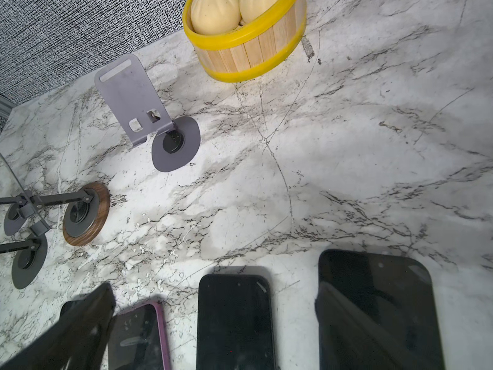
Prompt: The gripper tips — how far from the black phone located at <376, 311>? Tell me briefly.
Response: 13.7 cm away.

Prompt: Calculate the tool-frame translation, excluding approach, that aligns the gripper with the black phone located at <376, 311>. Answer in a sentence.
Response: You'd move 11.7 cm to the right and 6.3 cm down.

